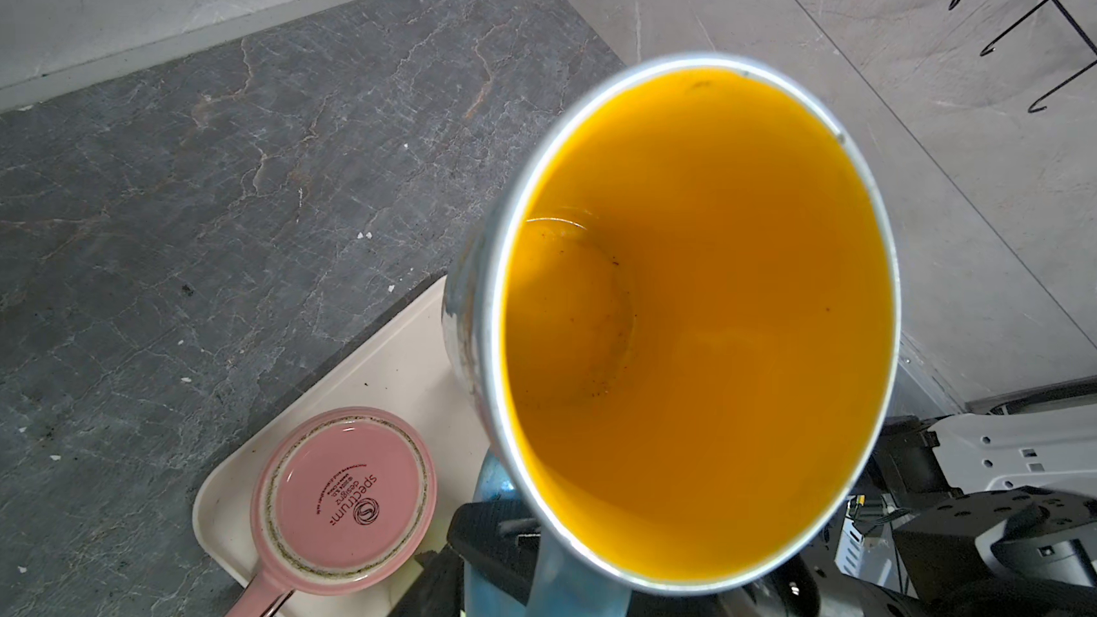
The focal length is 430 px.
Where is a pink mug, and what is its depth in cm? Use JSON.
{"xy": [342, 508], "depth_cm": 21.8}
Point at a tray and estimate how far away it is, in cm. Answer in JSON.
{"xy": [393, 376], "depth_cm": 36.1}
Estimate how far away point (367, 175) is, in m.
0.414
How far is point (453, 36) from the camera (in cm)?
52.0
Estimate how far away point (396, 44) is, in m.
0.480
